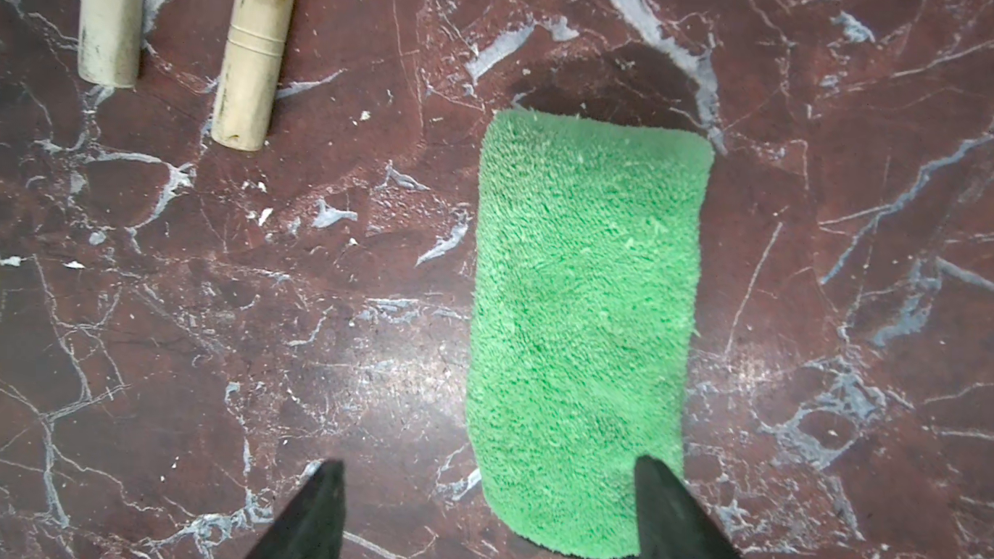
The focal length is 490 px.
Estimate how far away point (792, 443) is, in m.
0.21
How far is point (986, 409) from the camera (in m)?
0.19
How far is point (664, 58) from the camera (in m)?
0.20
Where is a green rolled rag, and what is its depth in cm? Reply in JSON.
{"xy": [586, 321], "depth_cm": 16.7}
